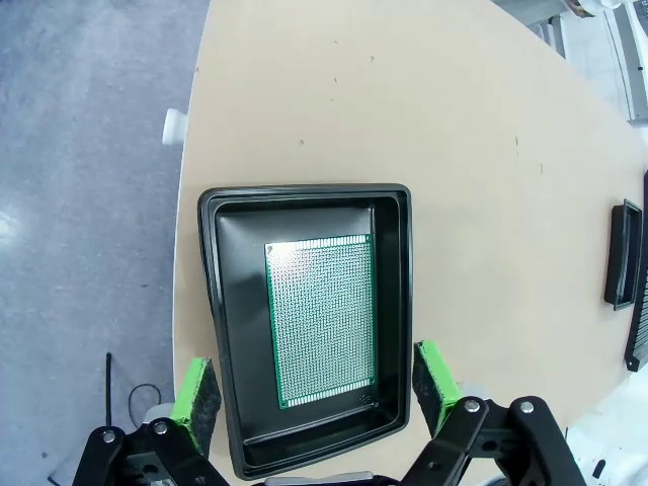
The 3D distance between the point at (324, 241) and the point at (52, 98) comes to 108.3 cm.
Taking depth into account, the point at (484, 338) and the point at (505, 233) are 10.9 cm apart.
For the point at (52, 98) versus the point at (484, 338), closer to the camera is the point at (484, 338).
The point at (505, 233) appears at a camera distance of 34.1 cm.
The vector from the point at (49, 41) to the point at (45, 447) has a length of 133.8 cm.
The camera sees the point at (49, 41) at a depth of 77.6 cm.
